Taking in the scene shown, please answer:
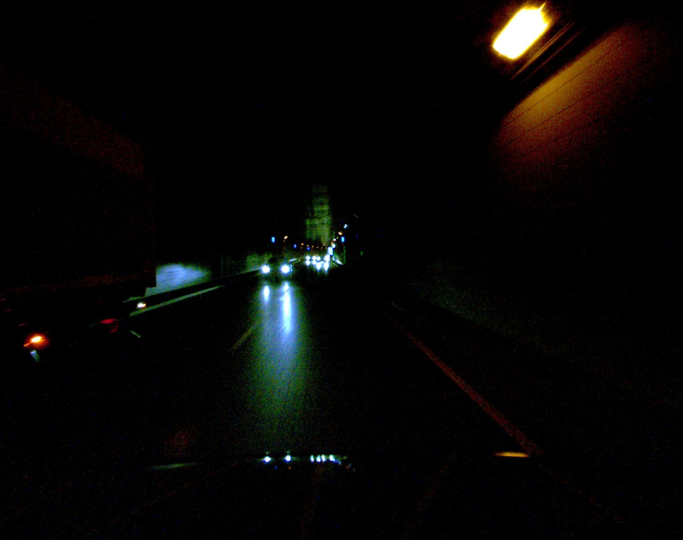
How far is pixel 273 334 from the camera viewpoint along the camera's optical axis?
26.8ft

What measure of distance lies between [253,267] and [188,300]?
19034 mm

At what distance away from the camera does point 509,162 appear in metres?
5.82

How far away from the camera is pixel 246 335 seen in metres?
8.01

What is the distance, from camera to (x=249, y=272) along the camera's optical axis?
30.3 metres

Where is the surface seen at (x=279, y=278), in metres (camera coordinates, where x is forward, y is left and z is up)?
(26.26, 4.47, -0.58)

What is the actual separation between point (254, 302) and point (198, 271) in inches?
253

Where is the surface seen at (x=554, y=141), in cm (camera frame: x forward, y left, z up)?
(471, -251, 154)

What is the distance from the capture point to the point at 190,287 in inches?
684

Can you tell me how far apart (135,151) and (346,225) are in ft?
110

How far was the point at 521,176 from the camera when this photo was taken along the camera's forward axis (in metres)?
5.44

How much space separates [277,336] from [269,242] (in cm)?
3528

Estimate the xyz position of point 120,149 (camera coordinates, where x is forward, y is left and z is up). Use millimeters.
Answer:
(3945, 2369, 1275)

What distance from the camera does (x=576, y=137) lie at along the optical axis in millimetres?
4392

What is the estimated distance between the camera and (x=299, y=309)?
11582 mm

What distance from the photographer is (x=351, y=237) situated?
3830cm
